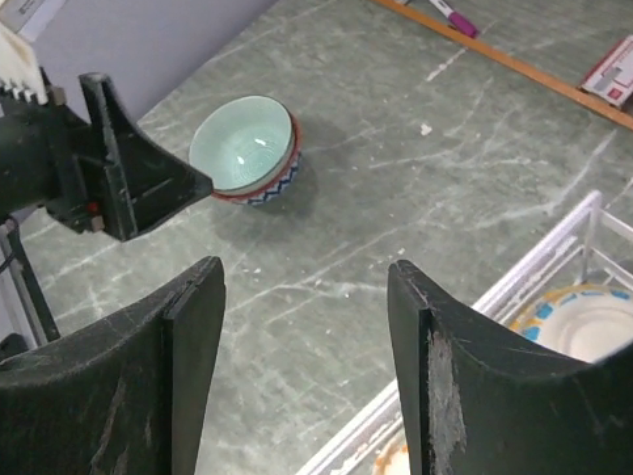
sideways move needed to align with the pale teal bowl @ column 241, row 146, in mm? Return JSON. Count right as positive. Answer: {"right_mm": -87}
Tell me the sideways offset of the small red-and-white box @ column 625, row 67 relative to the end effector. (in mm) Return JSON. Use signs: + is right. Answer: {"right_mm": 270}
If the hand keeps moving straight where it points, how far until the fingertips are level with the pale teal bowl, in mm? Return JSON. Answer: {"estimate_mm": 312}
